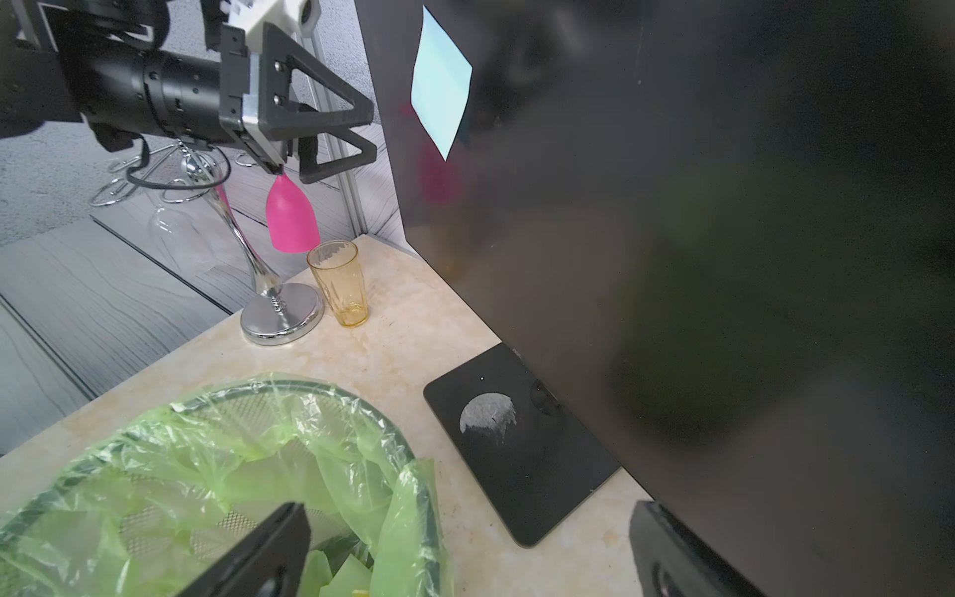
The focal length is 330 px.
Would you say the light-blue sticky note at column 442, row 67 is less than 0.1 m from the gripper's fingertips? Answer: nope
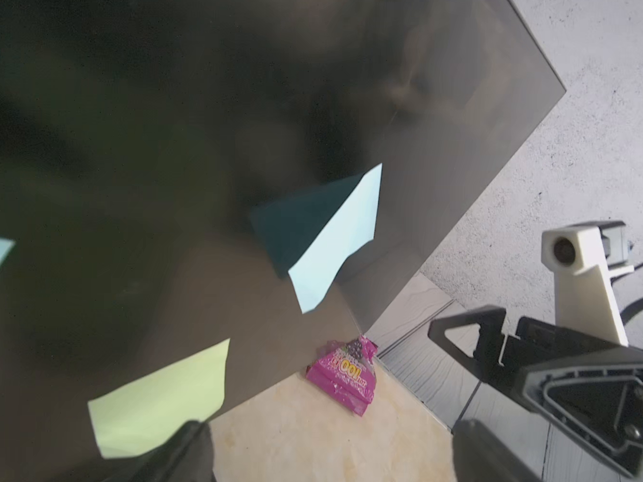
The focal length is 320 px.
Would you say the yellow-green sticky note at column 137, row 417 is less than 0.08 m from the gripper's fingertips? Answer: nope
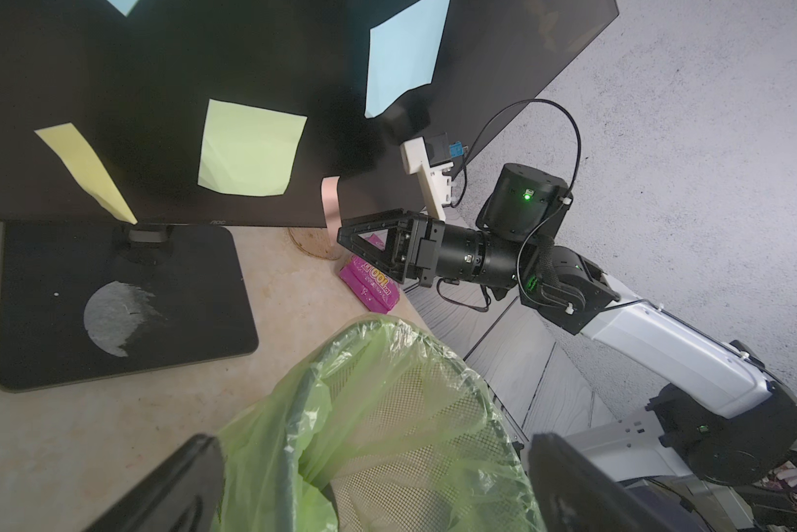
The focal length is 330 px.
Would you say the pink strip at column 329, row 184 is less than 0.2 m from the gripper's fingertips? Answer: nope
